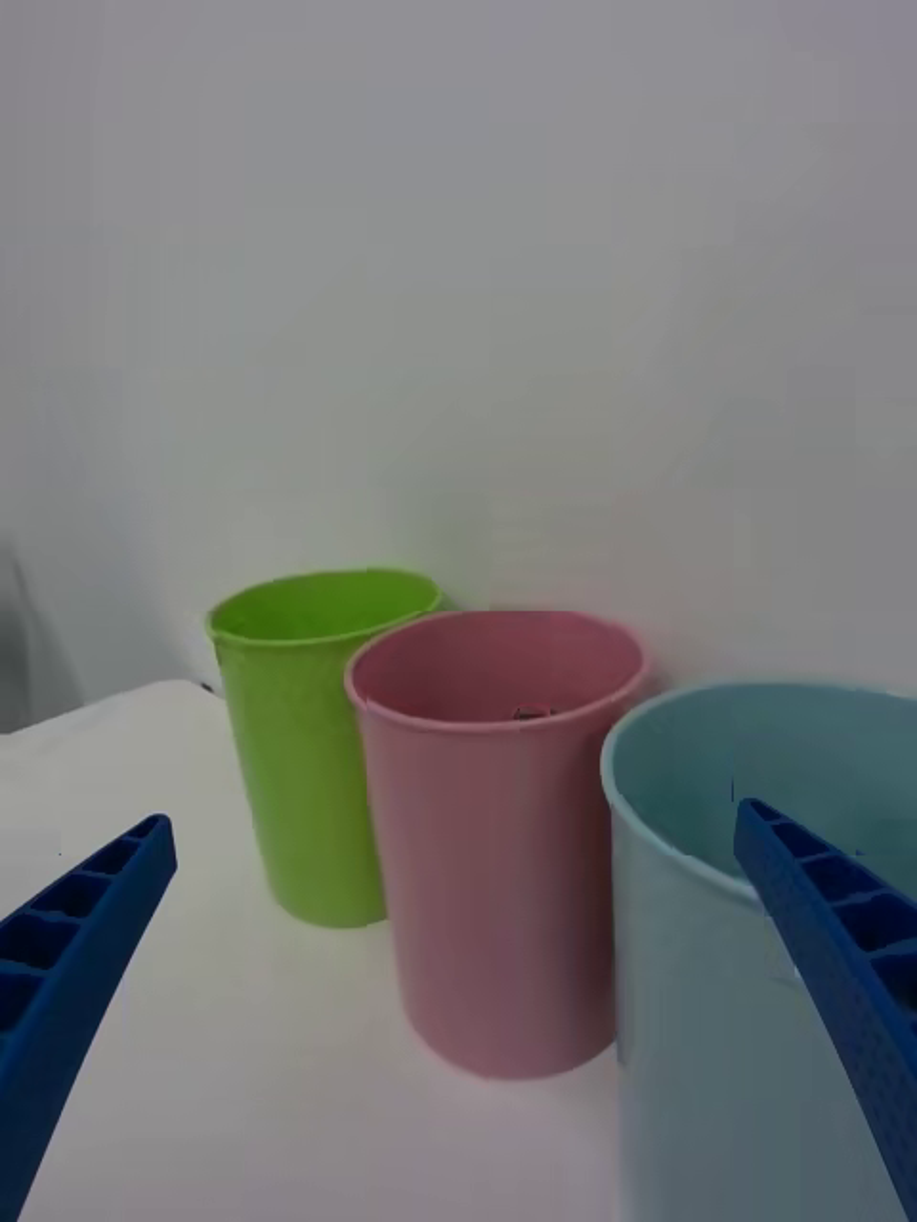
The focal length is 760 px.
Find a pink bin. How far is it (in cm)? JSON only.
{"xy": [501, 858], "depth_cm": 36.0}
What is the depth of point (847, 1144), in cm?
24.7
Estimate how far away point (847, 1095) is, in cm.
23.9
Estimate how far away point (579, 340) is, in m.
0.43
